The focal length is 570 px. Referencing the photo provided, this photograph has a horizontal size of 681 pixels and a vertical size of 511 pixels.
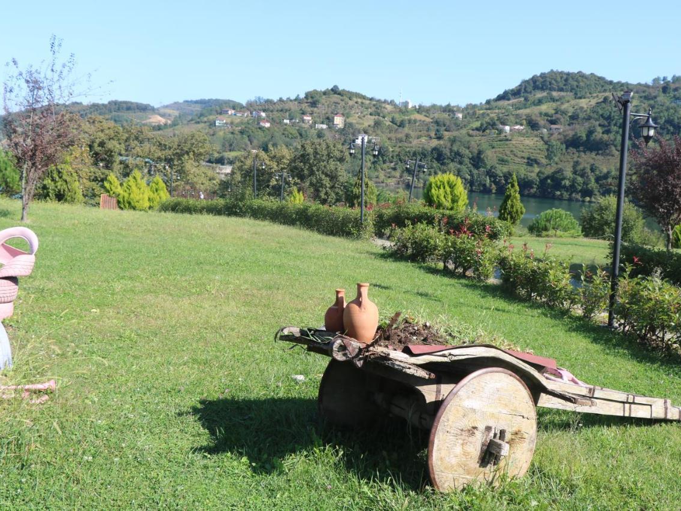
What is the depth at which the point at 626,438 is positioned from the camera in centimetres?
410

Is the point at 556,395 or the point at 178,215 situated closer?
the point at 556,395

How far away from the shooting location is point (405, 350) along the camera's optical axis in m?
3.17

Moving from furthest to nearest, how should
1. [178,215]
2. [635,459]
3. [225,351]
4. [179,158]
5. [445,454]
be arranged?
[179,158] > [178,215] > [225,351] > [635,459] > [445,454]

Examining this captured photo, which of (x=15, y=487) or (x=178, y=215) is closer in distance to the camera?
(x=15, y=487)

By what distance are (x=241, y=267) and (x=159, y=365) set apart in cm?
631

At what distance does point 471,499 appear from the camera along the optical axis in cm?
298

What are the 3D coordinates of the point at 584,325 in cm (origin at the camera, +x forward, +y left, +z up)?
(834, -362, -104)

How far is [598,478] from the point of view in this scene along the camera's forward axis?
3.40m

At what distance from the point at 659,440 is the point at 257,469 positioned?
2.87 meters

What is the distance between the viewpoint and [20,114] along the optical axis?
16618mm

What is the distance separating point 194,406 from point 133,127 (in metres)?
54.1

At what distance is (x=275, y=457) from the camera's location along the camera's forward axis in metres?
3.60

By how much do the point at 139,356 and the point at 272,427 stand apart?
213 cm

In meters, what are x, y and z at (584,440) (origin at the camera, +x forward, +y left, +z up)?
(4.00, -1.73, -1.31)

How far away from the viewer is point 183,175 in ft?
191

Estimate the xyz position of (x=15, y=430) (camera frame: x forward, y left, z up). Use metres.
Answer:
(3.61, 2.04, -1.10)

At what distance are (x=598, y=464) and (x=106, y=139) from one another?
48225 mm

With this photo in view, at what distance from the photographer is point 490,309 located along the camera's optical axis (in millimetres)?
9030

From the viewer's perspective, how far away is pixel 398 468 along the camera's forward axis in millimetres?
3506

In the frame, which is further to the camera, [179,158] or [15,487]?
[179,158]

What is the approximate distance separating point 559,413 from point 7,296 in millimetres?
5723

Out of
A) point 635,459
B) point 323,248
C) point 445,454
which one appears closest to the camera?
point 445,454
